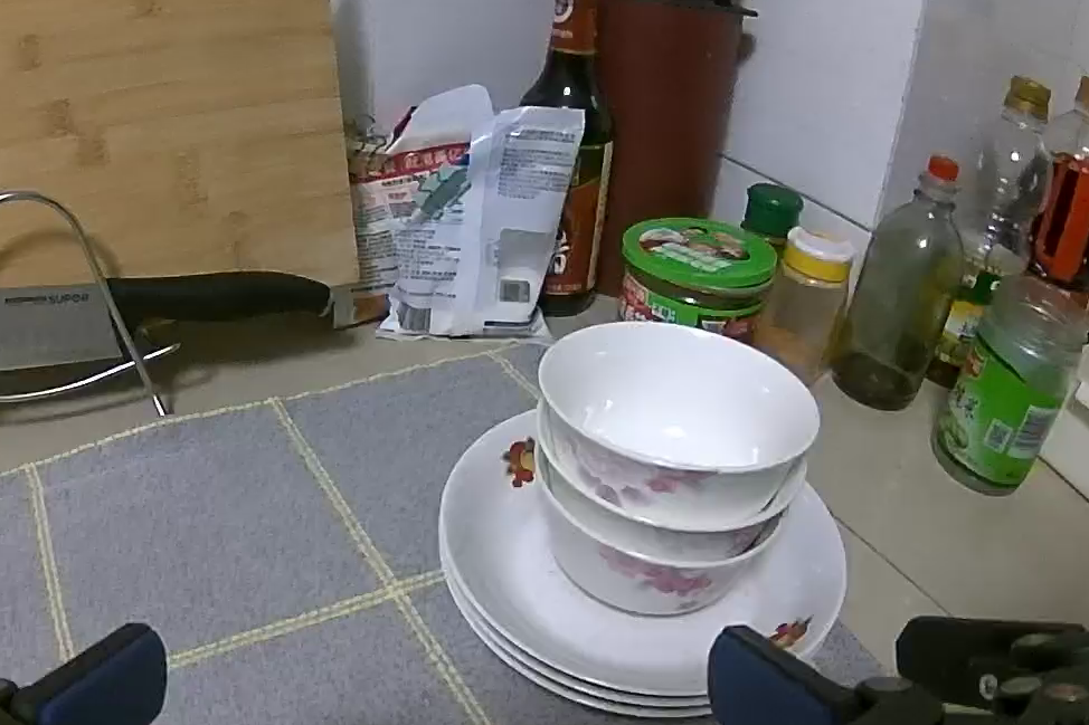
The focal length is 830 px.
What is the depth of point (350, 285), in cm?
54.3
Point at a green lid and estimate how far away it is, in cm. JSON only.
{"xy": [680, 251], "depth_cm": 50.5}
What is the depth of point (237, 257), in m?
0.46
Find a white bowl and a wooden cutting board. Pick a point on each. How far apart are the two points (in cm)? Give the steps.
White bowl: pixel (680, 428), depth ~ 35.1 cm
Wooden cutting board: pixel (133, 60), depth ~ 40.3 cm
Difference across the image ~ 33.9 cm
Depth difference = 40.3 - 35.1 = 5.2 cm
Straight-line distance = sqrt(difference across the image**2 + depth difference**2) = sqrt(33.9**2 + 5.2**2) = 34.3 cm
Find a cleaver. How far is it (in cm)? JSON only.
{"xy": [9, 327], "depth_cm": 40.0}
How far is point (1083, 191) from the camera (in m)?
0.46
